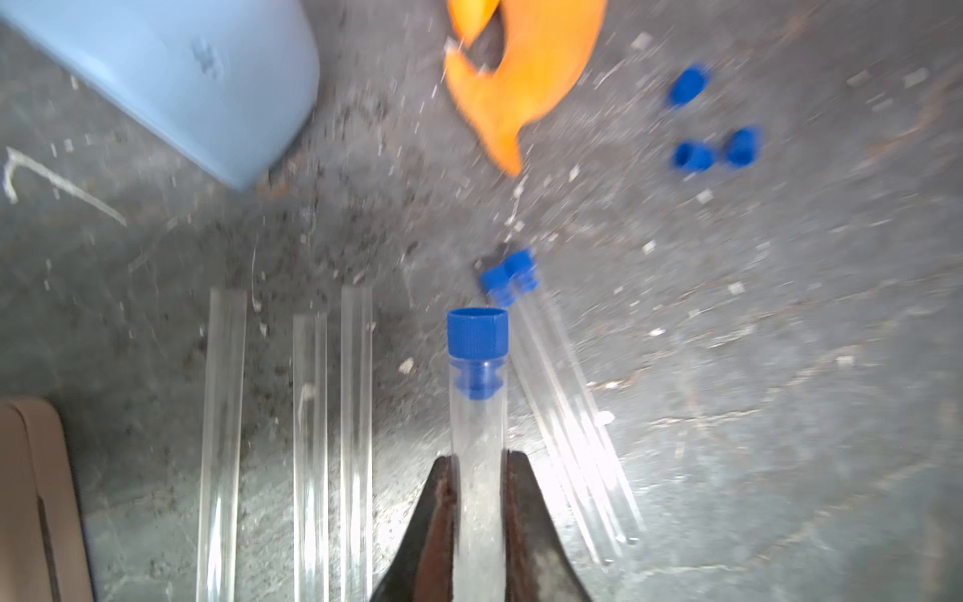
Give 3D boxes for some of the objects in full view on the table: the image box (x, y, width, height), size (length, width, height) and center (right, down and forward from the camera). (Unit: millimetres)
- blue cap: [668, 64, 41, 43], [15, 14, 19], [128, -125, 207] mm

